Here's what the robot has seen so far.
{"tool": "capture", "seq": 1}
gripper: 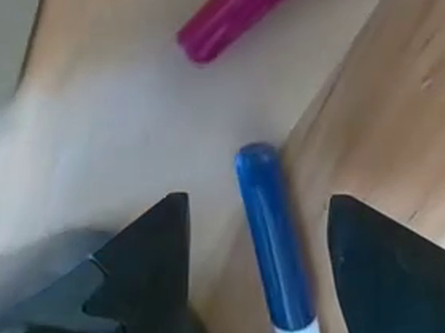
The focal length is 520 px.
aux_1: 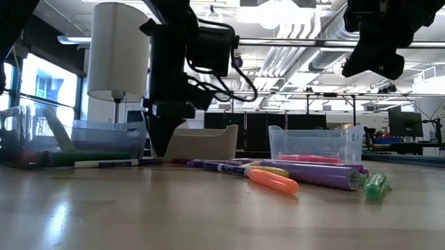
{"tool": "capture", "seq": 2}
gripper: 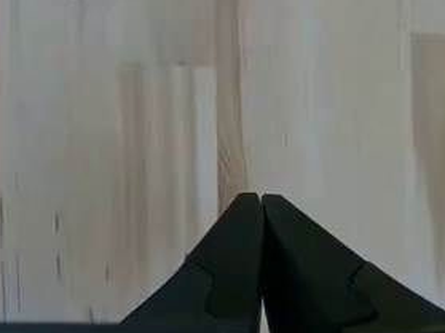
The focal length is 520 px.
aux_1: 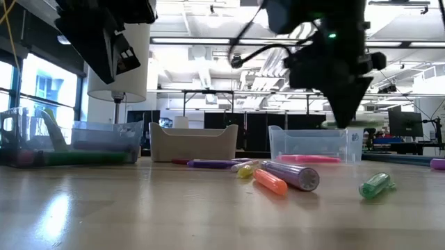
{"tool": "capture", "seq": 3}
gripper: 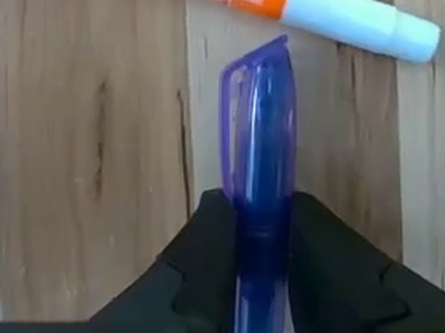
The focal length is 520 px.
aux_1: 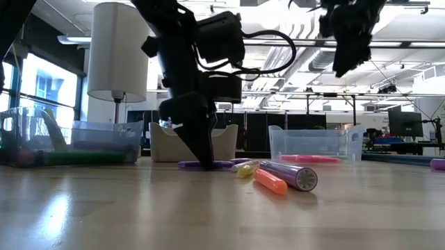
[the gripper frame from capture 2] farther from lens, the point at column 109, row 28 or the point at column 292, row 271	the point at column 109, row 28
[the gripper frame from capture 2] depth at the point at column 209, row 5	215 millimeters
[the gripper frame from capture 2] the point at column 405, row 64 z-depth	238 millimeters
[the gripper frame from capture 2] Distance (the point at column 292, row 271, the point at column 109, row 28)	155 millimeters
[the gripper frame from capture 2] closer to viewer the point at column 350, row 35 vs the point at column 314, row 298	the point at column 314, row 298
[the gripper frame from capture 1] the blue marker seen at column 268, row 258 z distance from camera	124 millimeters
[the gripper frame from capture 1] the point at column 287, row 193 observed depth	125 millimeters
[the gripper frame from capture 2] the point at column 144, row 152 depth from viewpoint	208 millimeters
